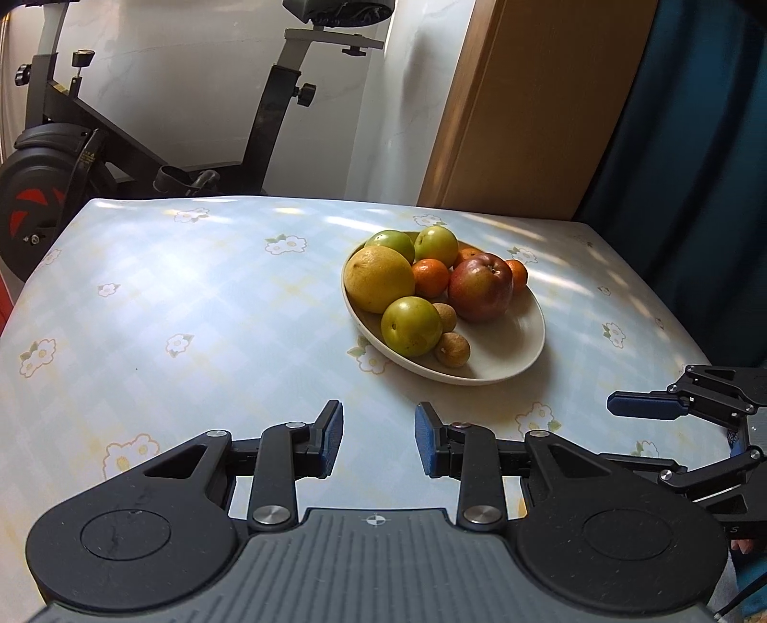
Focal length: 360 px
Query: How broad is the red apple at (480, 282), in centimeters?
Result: Close to 5.8 centimeters.
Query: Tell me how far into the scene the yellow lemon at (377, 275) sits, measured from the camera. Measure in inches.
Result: About 10.9 inches from the camera.
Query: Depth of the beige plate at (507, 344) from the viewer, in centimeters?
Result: Roughly 32.0 centimeters.
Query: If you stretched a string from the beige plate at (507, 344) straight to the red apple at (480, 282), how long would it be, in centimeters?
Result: I'd say 6.9 centimeters.
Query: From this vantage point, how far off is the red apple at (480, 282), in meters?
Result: Maybe 0.295 meters.
